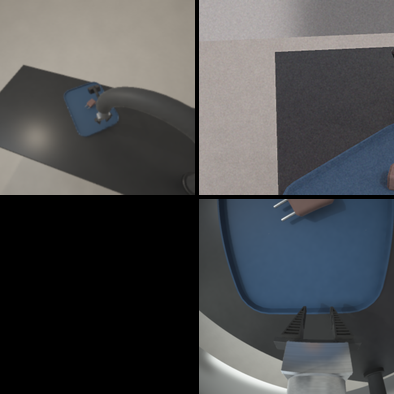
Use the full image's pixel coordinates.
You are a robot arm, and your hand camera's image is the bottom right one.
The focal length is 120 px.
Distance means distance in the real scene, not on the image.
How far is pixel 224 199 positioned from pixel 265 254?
4.45 inches

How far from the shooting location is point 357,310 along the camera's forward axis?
168 millimetres

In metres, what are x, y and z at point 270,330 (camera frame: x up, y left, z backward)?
(-0.073, 0.058, -0.250)

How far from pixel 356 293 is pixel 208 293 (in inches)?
11.66

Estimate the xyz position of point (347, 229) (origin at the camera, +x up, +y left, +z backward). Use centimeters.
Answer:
(8.1, -5.7, -11.8)

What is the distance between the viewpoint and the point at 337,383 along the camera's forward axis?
0.063 metres

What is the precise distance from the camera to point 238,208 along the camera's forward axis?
12.0 centimetres

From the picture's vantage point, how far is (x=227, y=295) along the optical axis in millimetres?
214

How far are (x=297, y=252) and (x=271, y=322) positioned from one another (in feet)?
0.487

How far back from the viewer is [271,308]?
20.7cm

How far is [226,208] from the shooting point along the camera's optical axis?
0.120 metres

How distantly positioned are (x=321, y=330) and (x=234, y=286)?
18.5cm

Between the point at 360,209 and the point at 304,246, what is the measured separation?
85 mm

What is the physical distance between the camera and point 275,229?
0.437 ft

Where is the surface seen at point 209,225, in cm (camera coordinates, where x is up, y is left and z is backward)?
(11.2, 15.0, -14.0)

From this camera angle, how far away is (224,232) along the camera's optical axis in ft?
0.444

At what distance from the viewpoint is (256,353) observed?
79.61 inches
